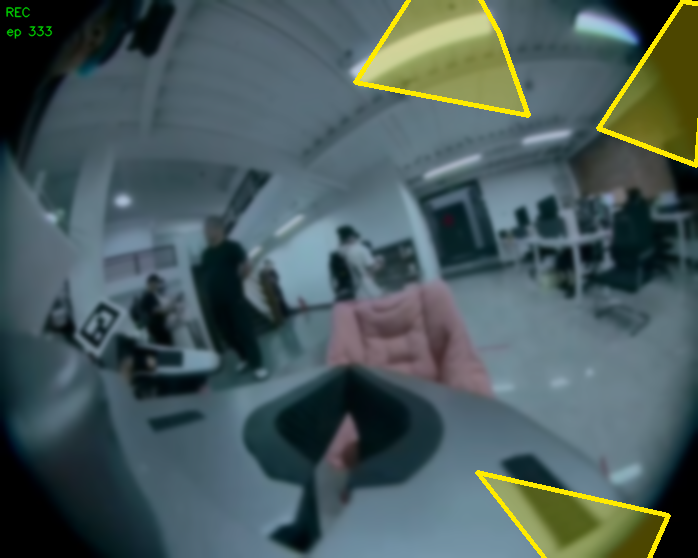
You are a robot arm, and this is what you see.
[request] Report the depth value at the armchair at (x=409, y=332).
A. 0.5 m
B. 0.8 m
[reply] B
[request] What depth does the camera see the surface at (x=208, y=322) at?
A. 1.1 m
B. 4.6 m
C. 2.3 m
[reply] C
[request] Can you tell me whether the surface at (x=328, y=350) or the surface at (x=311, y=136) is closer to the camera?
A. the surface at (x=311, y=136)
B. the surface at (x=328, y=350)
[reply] B
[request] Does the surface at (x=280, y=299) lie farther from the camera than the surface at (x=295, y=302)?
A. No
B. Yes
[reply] A
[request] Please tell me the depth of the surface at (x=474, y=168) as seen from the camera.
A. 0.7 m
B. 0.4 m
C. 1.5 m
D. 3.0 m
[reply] D
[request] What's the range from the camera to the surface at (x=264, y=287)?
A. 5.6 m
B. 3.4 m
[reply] B
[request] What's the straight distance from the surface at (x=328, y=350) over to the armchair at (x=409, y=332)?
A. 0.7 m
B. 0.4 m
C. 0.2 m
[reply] B
